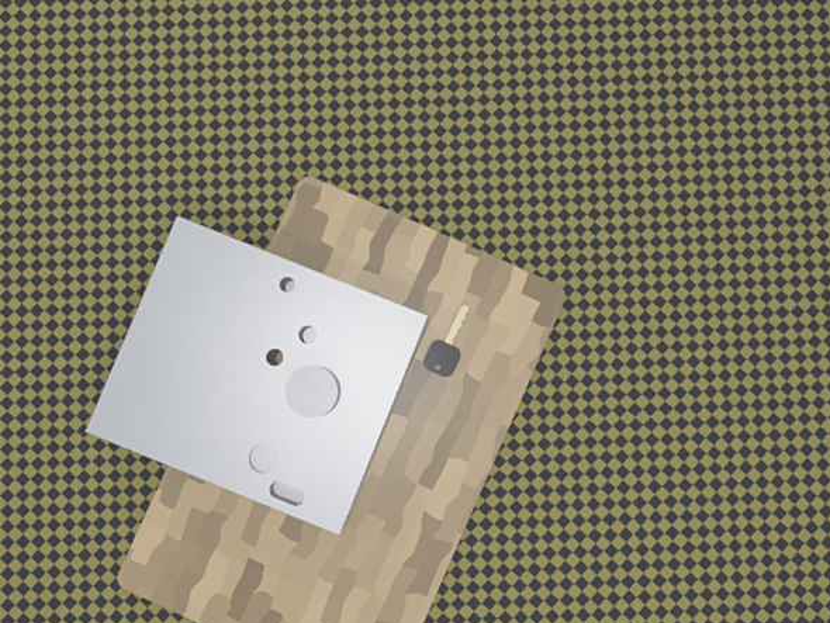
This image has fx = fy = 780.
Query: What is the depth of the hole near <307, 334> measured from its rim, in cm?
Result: about 1.9 cm
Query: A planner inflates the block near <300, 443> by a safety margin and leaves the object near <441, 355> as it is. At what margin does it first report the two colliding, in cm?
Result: about 0.8 cm
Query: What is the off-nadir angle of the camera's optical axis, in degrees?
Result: about 6°
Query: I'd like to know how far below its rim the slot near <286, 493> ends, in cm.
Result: about 1.4 cm
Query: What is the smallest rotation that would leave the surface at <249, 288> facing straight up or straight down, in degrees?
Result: about 0°
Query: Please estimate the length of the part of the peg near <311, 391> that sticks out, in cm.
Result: about 1.9 cm
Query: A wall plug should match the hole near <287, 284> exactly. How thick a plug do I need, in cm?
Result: about 1.2 cm
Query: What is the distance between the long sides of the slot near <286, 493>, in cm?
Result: about 1.3 cm
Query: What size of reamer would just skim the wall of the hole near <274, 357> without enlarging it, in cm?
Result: about 1.3 cm
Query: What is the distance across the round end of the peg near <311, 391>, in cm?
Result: about 3.8 cm
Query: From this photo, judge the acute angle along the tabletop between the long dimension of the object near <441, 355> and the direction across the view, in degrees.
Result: about 65°
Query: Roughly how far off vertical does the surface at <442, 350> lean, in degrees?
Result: about 90°
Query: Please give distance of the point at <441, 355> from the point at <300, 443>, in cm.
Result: about 12.7 cm
